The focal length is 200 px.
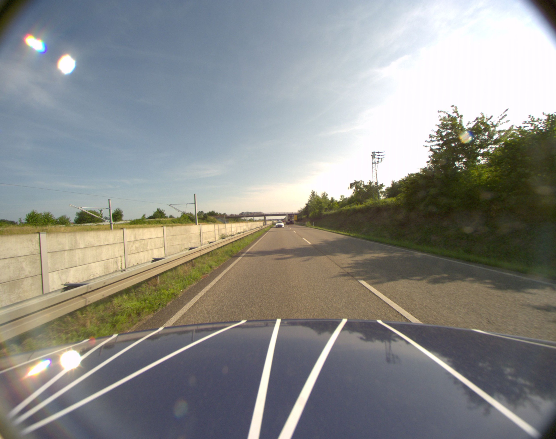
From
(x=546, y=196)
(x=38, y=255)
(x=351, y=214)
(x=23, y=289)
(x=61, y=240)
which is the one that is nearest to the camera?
(x=546, y=196)

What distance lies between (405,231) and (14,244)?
72.2ft

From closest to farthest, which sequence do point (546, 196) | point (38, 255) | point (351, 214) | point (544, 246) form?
point (544, 246) < point (546, 196) < point (38, 255) < point (351, 214)

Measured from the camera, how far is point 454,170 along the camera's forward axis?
40.6 ft

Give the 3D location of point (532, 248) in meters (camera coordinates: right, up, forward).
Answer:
(9.12, -0.96, 7.04)

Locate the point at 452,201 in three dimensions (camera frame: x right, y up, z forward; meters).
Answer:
(10.36, 1.18, 11.68)

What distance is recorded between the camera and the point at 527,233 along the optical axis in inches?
303

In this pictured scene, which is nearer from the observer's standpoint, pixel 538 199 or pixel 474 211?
pixel 538 199

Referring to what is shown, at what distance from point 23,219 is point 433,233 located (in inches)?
2826

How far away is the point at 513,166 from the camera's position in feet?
28.5

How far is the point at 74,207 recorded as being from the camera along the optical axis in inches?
927

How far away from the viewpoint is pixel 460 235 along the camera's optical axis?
33.3 feet

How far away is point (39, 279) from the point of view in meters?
9.40

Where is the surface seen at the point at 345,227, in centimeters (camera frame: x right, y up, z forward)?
(964, -81, 2834)

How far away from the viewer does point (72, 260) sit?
35.9 ft

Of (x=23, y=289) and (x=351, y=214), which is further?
(x=351, y=214)

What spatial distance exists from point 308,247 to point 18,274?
1372 centimetres

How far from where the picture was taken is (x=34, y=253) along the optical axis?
30.6ft

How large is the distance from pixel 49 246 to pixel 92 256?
235 cm

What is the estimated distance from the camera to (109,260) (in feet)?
43.5

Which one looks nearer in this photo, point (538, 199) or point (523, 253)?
point (523, 253)

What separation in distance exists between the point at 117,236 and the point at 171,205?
14.6 meters

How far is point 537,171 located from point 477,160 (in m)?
5.66
